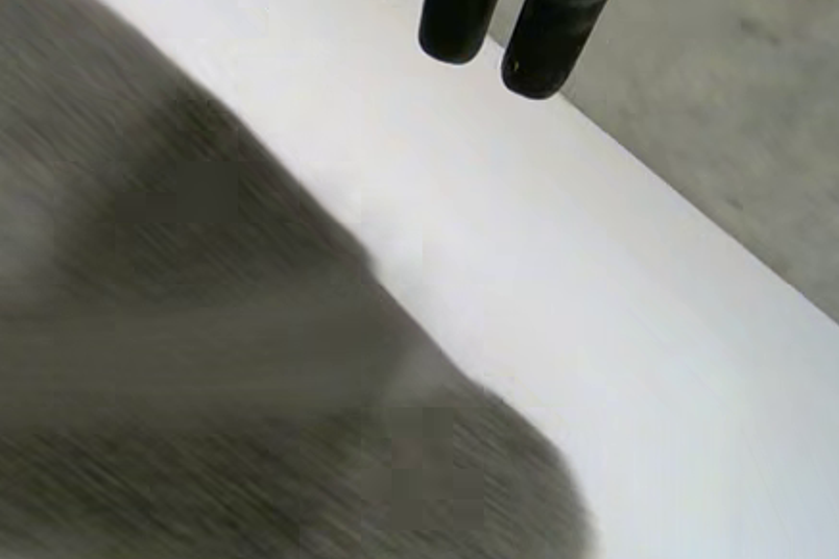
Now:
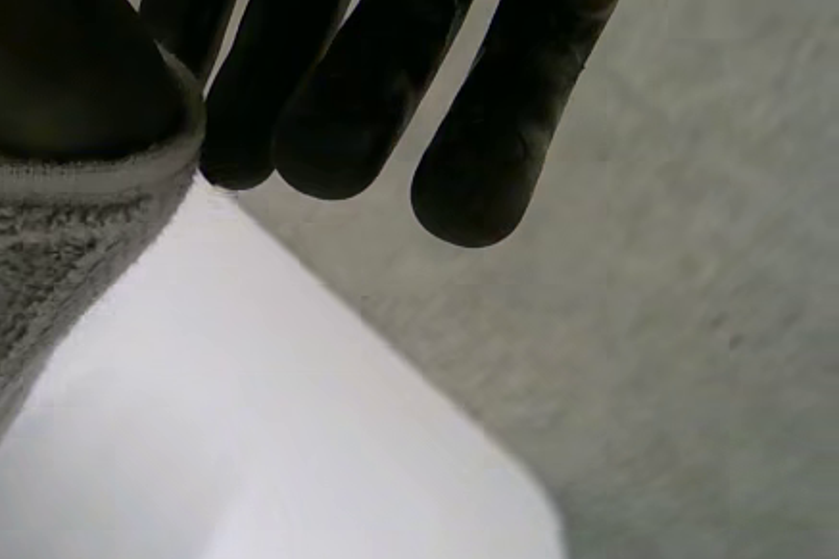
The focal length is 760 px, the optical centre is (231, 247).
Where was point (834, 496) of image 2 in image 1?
out of view
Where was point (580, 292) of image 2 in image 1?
out of view
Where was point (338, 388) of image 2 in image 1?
[598, 220]
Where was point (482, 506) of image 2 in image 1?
[806, 380]
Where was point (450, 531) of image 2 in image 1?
[765, 409]
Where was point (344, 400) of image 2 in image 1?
[607, 235]
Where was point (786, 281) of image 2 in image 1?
out of view
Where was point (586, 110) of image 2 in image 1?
out of view
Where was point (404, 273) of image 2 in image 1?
[685, 79]
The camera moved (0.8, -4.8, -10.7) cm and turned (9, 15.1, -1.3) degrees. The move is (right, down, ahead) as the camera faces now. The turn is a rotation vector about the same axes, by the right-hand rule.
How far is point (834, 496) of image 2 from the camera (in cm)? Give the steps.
Same point in image 1: out of view, so can't triangulate
Depth ~ 62.8 cm
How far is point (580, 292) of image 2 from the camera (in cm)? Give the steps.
Same point in image 1: out of view, so can't triangulate
Depth ~ 66.1 cm
